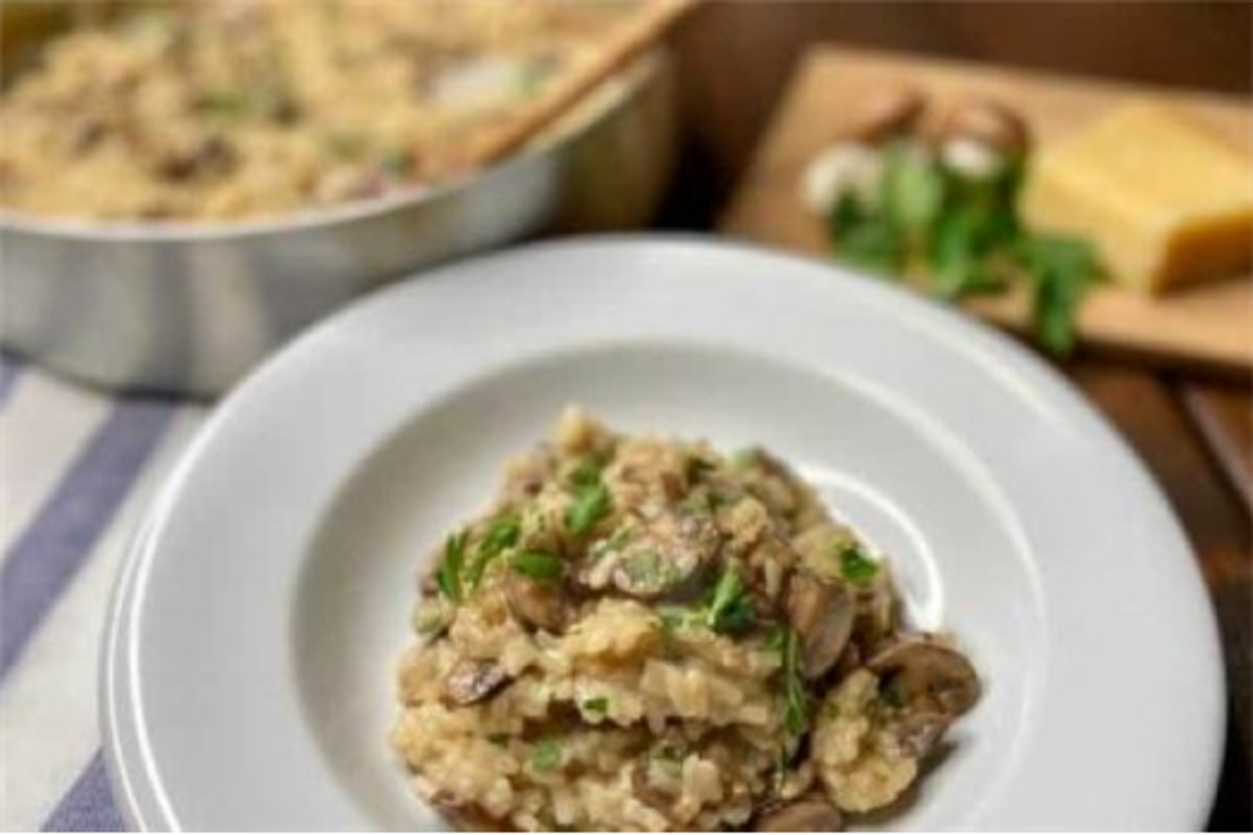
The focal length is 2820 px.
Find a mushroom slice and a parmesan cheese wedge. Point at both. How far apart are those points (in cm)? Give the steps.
Mushroom slice: at (927, 676), depth ~ 79.3 cm
Parmesan cheese wedge: at (1149, 196), depth ~ 96.7 cm
Difference in the image plane ~ 17.6 cm
Depth difference = 96.7 - 79.3 = 17.4 cm
Straight-line distance = sqrt(difference in the image plane**2 + depth difference**2) = sqrt(17.6**2 + 17.4**2) = 24.7 cm
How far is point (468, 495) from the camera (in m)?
0.891
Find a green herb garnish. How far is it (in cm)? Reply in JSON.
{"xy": [963, 239], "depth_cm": 97.2}
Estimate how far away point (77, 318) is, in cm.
91.8
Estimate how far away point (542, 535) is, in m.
0.792
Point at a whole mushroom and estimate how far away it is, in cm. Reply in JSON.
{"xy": [979, 139], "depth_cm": 100.9}
